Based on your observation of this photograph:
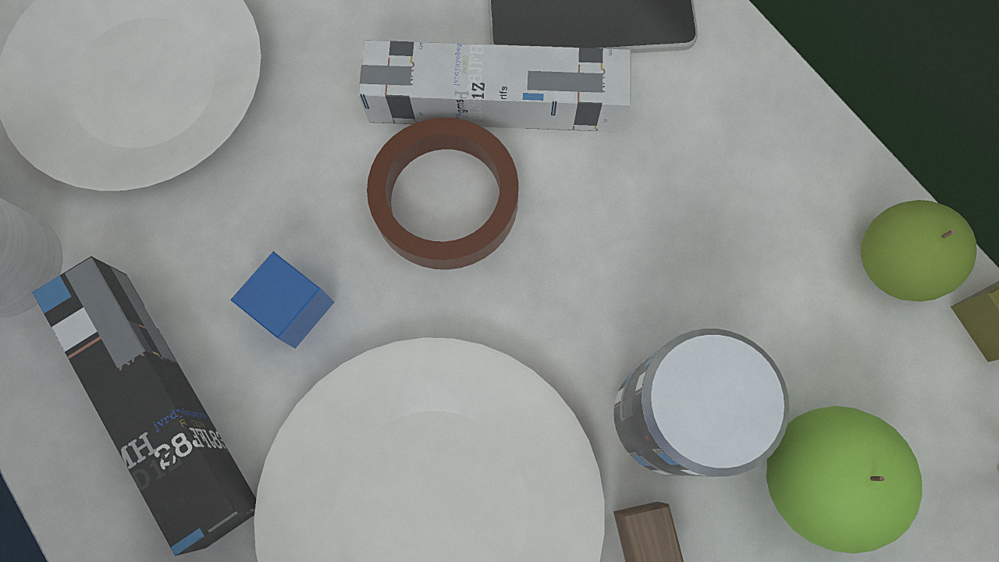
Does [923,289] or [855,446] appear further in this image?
[923,289]

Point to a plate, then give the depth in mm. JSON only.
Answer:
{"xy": [126, 87], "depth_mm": 533}

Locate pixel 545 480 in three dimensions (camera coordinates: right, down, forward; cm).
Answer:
(2.9, 12.3, 45.7)

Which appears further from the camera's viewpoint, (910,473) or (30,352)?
(30,352)

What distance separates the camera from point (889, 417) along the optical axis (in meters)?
0.47

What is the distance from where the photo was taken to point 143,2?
54.5cm

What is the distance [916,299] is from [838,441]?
0.404ft

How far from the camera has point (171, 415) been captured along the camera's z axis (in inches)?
17.04

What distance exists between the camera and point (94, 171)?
1.652 feet

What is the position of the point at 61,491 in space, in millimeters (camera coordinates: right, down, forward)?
(-277, 133, 467)

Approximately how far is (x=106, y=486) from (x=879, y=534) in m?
0.46

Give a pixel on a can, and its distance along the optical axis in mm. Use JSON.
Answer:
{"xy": [703, 406], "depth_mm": 367}

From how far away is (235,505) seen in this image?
424 mm

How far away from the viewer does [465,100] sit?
0.49 m

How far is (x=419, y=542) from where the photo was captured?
1.485 ft

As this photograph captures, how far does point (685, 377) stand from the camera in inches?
14.59

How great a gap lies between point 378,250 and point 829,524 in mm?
320

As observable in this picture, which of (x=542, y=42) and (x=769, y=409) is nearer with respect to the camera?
(x=769, y=409)

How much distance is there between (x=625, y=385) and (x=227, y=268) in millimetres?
277
